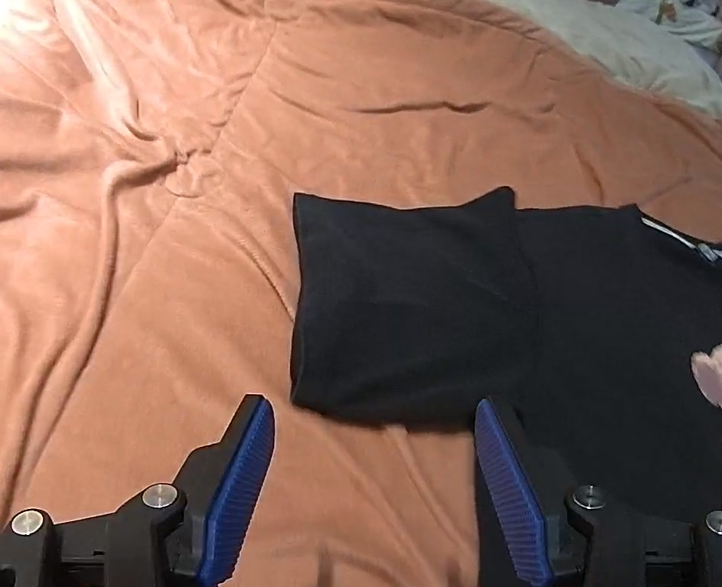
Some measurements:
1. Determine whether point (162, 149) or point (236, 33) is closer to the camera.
point (162, 149)
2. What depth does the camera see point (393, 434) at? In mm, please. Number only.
253
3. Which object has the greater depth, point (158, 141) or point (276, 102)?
point (276, 102)
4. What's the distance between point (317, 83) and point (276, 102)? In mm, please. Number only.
66
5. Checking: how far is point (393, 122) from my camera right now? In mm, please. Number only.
460
